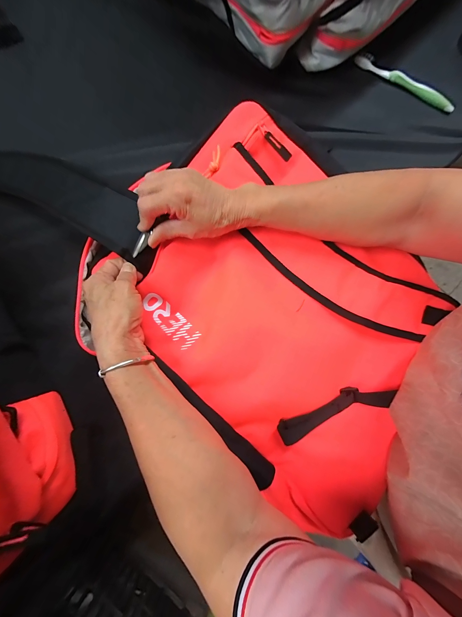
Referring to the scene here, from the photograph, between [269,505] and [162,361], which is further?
[162,361]

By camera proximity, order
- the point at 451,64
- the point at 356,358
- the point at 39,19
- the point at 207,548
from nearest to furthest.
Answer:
the point at 207,548 < the point at 356,358 < the point at 451,64 < the point at 39,19

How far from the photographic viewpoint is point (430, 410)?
0.196 metres

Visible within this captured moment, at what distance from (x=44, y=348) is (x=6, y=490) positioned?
0.165m

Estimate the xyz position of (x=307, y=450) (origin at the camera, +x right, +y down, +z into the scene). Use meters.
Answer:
(0.101, 0.187, 0.291)

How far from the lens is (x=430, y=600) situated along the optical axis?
0.117 metres

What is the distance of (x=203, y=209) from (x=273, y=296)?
0.463ft

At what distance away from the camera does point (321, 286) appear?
319mm

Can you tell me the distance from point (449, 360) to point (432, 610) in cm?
14.3

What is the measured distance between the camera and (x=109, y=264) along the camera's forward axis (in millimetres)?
291

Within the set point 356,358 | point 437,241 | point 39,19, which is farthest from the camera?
point 39,19

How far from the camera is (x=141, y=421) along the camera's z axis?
20.7 centimetres

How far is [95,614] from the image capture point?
39.7 centimetres

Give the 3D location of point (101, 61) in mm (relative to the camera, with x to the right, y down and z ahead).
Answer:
(-252, -482, 479)

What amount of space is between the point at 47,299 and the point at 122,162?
25.0cm

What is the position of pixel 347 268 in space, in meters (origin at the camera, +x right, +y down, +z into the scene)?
(0.164, -0.055, 0.322)

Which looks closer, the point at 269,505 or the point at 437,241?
the point at 269,505

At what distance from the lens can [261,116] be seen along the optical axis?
330 millimetres

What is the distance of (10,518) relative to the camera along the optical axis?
215 millimetres

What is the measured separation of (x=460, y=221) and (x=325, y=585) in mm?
323

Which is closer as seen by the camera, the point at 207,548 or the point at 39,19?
the point at 207,548

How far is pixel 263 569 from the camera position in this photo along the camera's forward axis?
5.88 inches

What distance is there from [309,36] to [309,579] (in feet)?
2.103
